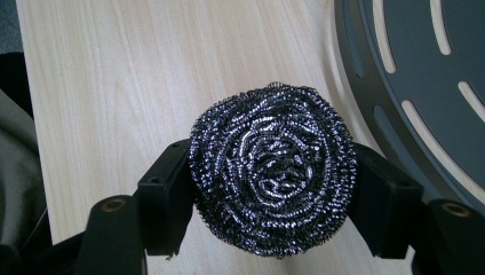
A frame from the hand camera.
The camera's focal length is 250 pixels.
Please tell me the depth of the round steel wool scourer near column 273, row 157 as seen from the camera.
6.3 centimetres
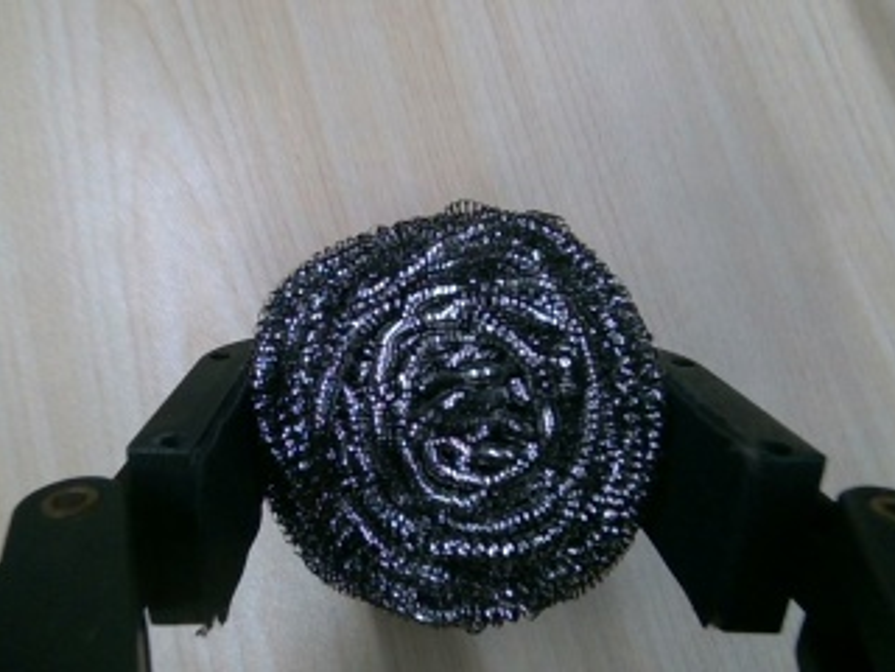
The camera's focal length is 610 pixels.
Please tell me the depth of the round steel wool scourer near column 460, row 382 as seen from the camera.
6.3 centimetres
